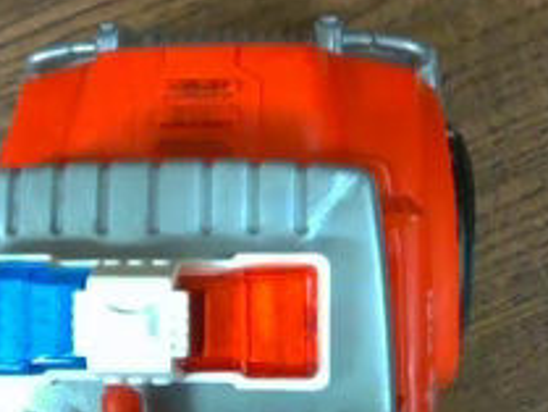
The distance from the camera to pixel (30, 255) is 0.070 meters.
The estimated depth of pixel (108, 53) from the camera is 0.091 meters.
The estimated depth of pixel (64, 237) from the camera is 0.071 meters.
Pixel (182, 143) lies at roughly 0.083 meters from the camera.
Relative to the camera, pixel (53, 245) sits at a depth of 0.071 meters.
